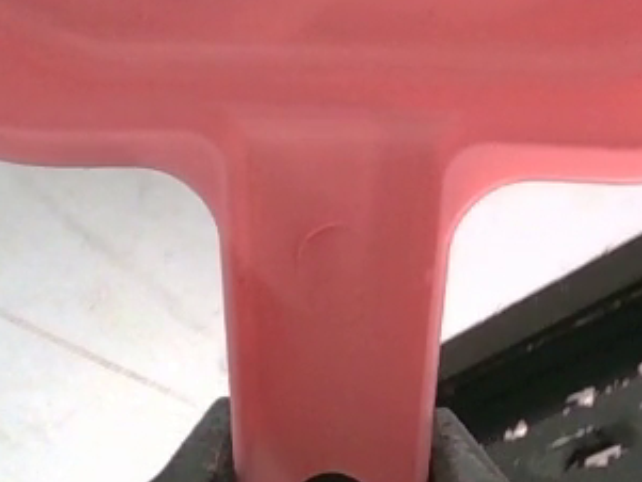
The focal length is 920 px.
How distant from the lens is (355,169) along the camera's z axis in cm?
9.6

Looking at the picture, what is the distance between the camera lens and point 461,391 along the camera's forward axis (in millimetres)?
204

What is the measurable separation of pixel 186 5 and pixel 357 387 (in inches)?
1.87

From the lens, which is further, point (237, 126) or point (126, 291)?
point (126, 291)

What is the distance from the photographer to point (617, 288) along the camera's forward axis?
18.4cm

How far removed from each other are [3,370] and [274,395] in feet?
0.422

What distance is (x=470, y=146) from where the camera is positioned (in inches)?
3.70

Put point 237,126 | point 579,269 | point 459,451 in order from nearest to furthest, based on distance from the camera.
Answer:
point 237,126
point 459,451
point 579,269

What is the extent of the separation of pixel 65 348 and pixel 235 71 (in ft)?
0.409

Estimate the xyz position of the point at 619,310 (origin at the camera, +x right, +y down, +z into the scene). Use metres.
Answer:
(0.062, 0.014, 0.187)

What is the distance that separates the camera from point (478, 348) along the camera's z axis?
19.7cm

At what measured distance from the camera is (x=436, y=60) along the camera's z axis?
10.1 cm

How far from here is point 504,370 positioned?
0.651 ft

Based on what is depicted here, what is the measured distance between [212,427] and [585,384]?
3.91 inches

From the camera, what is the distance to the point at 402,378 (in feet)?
0.343

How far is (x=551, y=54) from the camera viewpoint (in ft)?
0.333

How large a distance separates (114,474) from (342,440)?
138 millimetres

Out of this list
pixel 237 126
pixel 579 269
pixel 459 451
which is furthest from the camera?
pixel 579 269

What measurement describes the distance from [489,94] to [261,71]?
0.025 meters

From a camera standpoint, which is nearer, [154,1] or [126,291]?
[154,1]

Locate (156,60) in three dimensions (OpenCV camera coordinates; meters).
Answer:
(-0.018, -0.020, 0.103)

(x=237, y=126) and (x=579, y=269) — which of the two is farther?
(x=579, y=269)

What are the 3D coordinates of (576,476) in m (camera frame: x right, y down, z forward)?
(0.060, 0.055, 0.209)
